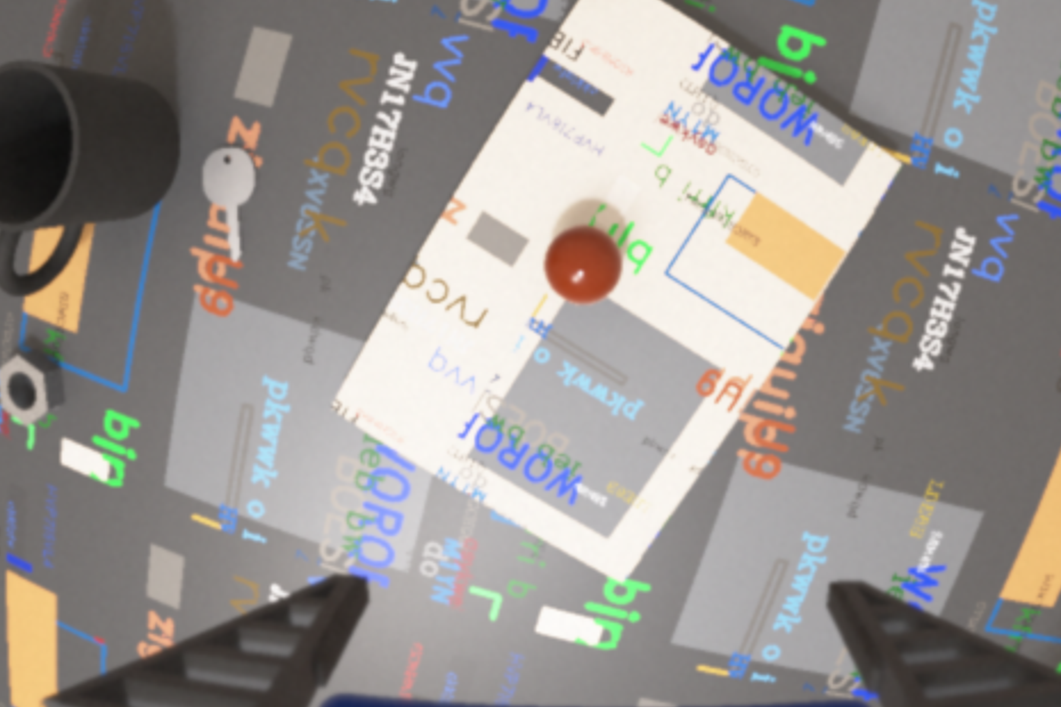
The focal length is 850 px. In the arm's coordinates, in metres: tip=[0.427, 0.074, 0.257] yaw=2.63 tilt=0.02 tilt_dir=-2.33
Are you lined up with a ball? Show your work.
Ball: at (582, 265)
Spot straight below the gripper: (599, 323)
Error right in the picture: about -0.006 m
Error up in the picture: about 0.027 m
Picture right, in the arm's axes = (cos(yaw), sin(yaw)) = (cos(2.63), sin(2.63)) = (-0.872, 0.490)
Picture up, in the arm's axes = (-sin(yaw), cos(yaw)) = (-0.490, -0.872)
Move = error right * picture right + error up * picture up = -0.006 * (-0.872, 0.490) + 0.027 * (-0.490, -0.872) = (-0.008, -0.026) m
Target = tip + move = (0.427, 0.074) + (-0.008, -0.026) = (0.419, 0.048) m
Distance to move = sqrt((-0.008)^2 + (-0.026)^2) = 0.027 m
Lined up (within 0.02 m)? 0.027 >= 0.02, so no
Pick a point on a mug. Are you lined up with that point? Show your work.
Mug: at (35, 151)
Spot straight below the gripper: (599, 323)
Error right in the picture: about -0.260 m
Error up in the picture: about 0.075 m
Picture right, in the arm's axes = (cos(yaw), sin(yaw)) = (cos(2.63), sin(2.63)) = (-0.872, 0.490)
Picture up, in the arm's axes = (-sin(yaw), cos(yaw)) = (-0.490, -0.872)
Move = error right * picture right + error up * picture up = -0.260 * (-0.872, 0.490) + 0.075 * (-0.490, -0.872) = (0.190, -0.193) m
Target = tip + move = (0.427, 0.074) + (0.190, -0.193) = (0.617, -0.119) m
Distance to move = sqrt(0.190^2 + (-0.193)^2) = 0.271 m
Lined up (within 0.02 m)? 0.271 >= 0.02, so no
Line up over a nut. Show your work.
Nut: at (21, 393)
Spot straight below the gripper: (599, 323)
Error right in the picture: about -0.300 m
Error up in the picture: about -0.047 m
Picture right, in the arm's axes = (cos(yaw), sin(yaw)) = (cos(2.63), sin(2.63)) = (-0.872, 0.490)
Picture up, in the arm's axes = (-sin(yaw), cos(yaw)) = (-0.490, -0.872)
Move = error right * picture right + error up * picture up = -0.300 * (-0.872, 0.490) + (-0.047) * (-0.490, -0.872) = (0.285, -0.106) m
Target = tip + move = (0.427, 0.074) + (0.285, -0.106) = (0.712, -0.032) m
Distance to move = sqrt(0.285^2 + (-0.106)^2) = 0.304 m
Lined up to begin with (within 0.02 m)? 0.304 >= 0.02, so no
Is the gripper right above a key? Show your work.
Key: at (231, 188)
Spot straight below the gripper: (599, 323)
Error right in the picture: about -0.167 m
Error up in the picture: about 0.055 m
Picture right, in the arm's axes = (cos(yaw), sin(yaw)) = (cos(2.63), sin(2.63)) = (-0.872, 0.490)
Picture up, in the arm's axes = (-sin(yaw), cos(yaw)) = (-0.490, -0.872)
Move = error right * picture right + error up * picture up = -0.167 * (-0.872, 0.490) + 0.055 * (-0.490, -0.872) = (0.119, -0.130) m
Target = tip + move = (0.427, 0.074) + (0.119, -0.130) = (0.546, -0.056) m
Distance to move = sqrt(0.119^2 + (-0.130)^2) = 0.176 m
Lined up (within 0.02 m)? 0.176 >= 0.02, so no
